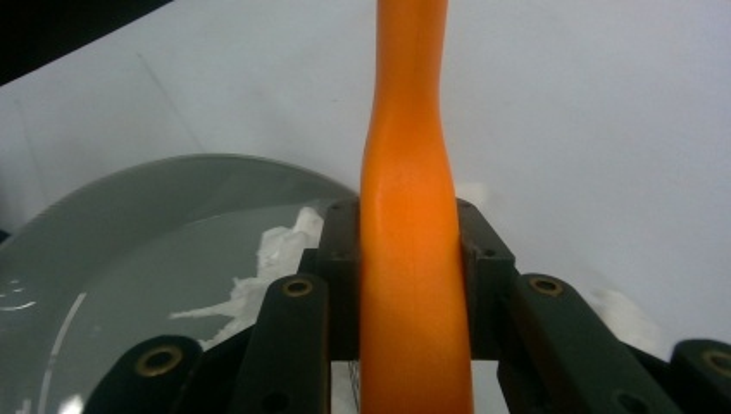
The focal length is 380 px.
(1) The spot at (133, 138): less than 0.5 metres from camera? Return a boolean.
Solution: true
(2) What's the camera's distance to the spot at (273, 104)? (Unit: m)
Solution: 0.235
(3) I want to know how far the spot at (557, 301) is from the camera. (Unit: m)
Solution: 0.067
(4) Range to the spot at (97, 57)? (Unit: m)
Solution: 0.292
